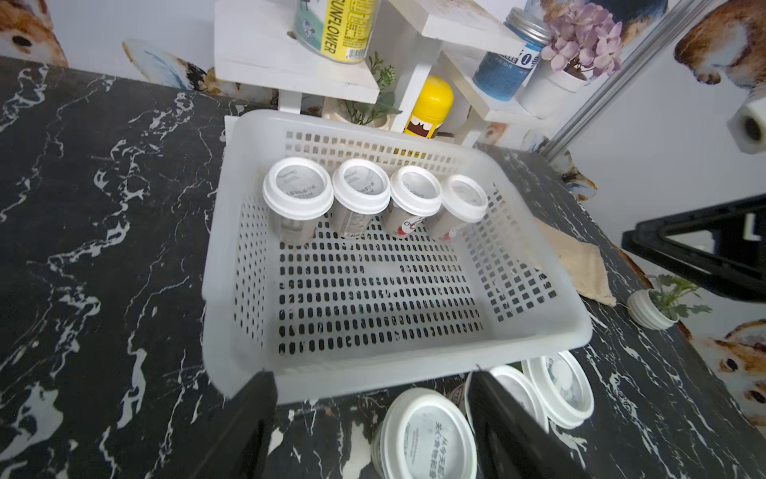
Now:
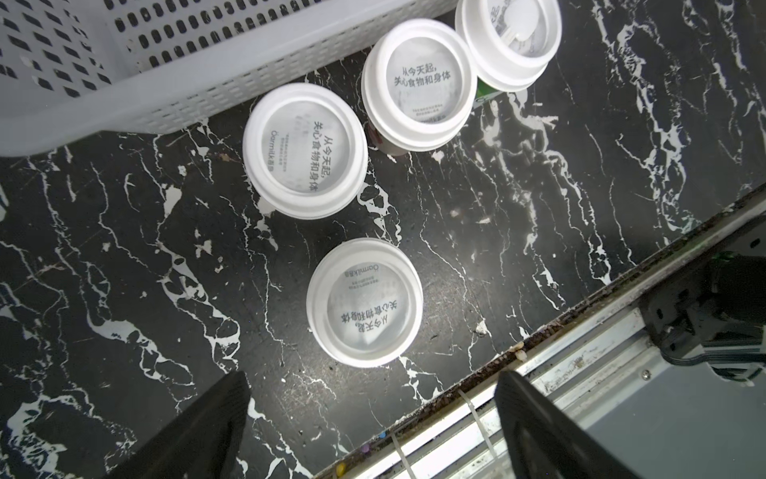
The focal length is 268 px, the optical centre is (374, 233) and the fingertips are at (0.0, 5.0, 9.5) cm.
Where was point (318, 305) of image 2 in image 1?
out of view
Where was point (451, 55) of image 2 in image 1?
[524, 392]
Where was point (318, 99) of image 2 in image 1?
[443, 407]
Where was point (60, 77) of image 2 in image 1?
[252, 333]
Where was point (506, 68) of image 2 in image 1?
[562, 413]
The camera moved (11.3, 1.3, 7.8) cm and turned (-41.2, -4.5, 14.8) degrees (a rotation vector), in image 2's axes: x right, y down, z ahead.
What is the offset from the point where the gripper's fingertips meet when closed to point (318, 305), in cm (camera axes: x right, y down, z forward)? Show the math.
Match in image 1: out of view, so can't triangulate
Depth by eye ≈ 15.4 cm
Right of the camera ≈ -3.2 cm
Down from the camera ≈ 3.9 cm
Offset = (right, down, depth) - fingertips = (-3.2, 3.9, 15.4) - (0.0, 5.0, 9.5) = (-3.2, -1.1, 5.9) cm
Would the fingertips close on that exact spot? no
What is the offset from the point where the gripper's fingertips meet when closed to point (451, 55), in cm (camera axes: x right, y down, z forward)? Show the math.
Match in image 1: (524, 392)
Lens distortion: small
With the camera's turn undone = (524, 392) rotated by (41.2, 4.5, -14.8) degrees = (548, 144)
Parallax in x = 548 - 451 = 97 px
Pixels from centre = 548 - 374 = 174 px
Depth = (focal length × move right - pixels from centre × move ahead) / parallax = (268 × 11.3 - 174 × 7.8) / 97 = (3028.4 - 1357.2) / 97 = 1671.2 / 97 = 17.2 cm
Right of the camera ≈ 4.9 cm
Down from the camera ≈ -10.7 cm
Offset = (right, down, depth) - fingertips = (4.9, -10.7, 17.2) - (0.0, 5.0, 9.5) = (4.9, -15.7, 7.7) cm
Would the fingertips close on that exact spot? no
